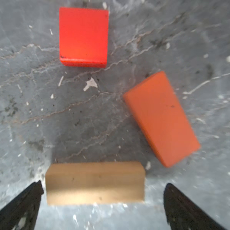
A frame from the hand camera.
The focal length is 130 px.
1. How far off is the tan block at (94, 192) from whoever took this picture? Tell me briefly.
Depth: 9.8 cm.
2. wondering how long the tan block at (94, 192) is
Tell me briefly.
Maybe 7.4 cm.
